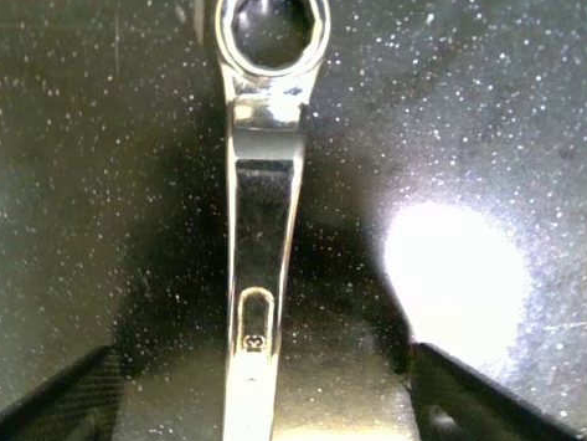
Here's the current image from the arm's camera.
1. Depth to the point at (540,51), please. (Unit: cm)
Approximately 9.1 centimetres.
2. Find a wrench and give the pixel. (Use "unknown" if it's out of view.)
(263,246)
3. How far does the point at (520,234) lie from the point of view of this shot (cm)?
Its depth is about 9.9 centimetres.
